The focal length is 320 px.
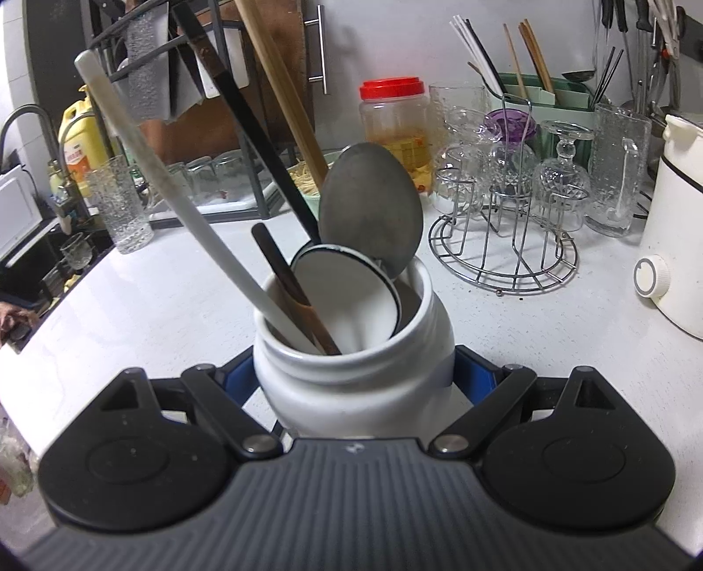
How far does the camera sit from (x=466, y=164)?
1.023ft

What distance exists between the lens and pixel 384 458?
0.161ft

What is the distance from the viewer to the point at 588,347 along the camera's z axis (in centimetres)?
21.1

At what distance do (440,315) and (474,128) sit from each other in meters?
0.256

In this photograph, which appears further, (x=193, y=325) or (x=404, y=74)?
(x=404, y=74)

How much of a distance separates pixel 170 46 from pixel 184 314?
1.182 feet

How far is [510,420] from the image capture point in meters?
0.067

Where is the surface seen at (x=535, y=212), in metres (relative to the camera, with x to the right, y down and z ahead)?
(0.208, -0.065, 0.331)

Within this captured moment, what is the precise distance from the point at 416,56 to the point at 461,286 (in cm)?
36.9

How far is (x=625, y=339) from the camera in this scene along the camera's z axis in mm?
206

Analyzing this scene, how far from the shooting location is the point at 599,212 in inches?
12.45

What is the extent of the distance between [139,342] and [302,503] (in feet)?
1.096

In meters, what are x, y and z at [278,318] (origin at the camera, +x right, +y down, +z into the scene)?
(-0.023, 0.014, 0.094)

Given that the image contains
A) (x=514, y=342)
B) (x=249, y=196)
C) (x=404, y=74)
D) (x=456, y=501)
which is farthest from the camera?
(x=249, y=196)

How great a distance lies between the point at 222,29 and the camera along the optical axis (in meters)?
0.301

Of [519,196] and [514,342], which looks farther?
[519,196]

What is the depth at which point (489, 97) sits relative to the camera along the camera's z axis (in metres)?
0.358

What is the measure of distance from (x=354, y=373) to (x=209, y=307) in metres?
0.280

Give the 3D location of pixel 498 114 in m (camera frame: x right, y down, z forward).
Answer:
(0.150, -0.163, 0.291)

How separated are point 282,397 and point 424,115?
42.5cm

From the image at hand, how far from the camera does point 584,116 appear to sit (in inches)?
12.25

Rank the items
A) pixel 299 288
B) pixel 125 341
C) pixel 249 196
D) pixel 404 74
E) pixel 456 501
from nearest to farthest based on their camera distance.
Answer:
pixel 456 501 < pixel 299 288 < pixel 125 341 < pixel 404 74 < pixel 249 196
